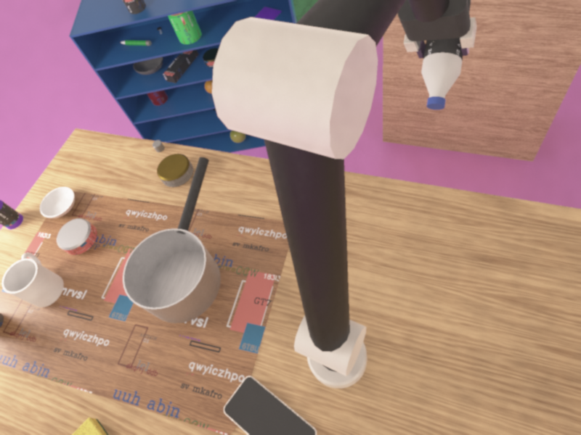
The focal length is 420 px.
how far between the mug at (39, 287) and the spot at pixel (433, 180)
I'd say 149.0 cm.
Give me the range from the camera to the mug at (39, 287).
It's about 88.1 cm away.
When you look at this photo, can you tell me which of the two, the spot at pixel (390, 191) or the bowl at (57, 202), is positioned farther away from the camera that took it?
The bowl at (57, 202) is further away.
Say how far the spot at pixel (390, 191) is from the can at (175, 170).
I get 51.4 cm.
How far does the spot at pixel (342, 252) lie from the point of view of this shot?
Estimated at 41.9 cm.
